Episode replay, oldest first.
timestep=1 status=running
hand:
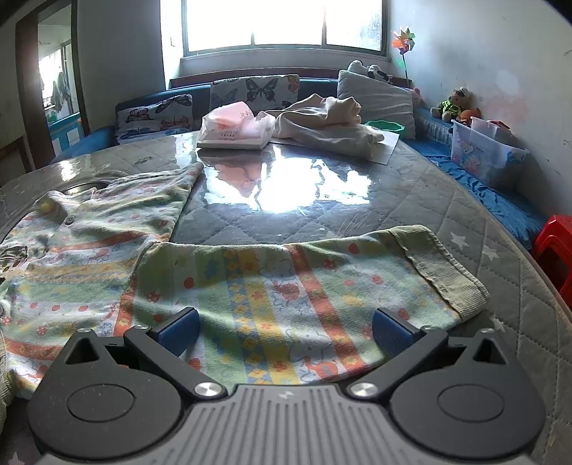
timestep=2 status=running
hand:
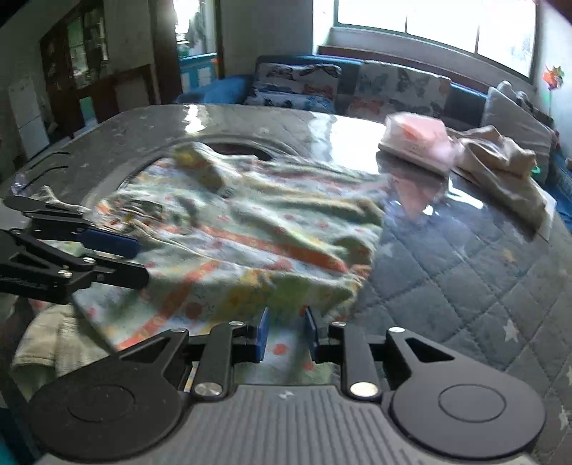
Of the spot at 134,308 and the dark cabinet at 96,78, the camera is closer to the spot at 134,308.
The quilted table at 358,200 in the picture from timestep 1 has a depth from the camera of 27.9 centimeters.
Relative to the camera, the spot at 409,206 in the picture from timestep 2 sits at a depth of 28.0 centimeters.
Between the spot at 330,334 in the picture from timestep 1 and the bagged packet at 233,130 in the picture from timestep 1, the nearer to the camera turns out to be the spot at 330,334 in the picture from timestep 1.
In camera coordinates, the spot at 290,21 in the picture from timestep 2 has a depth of 146.6 centimeters.
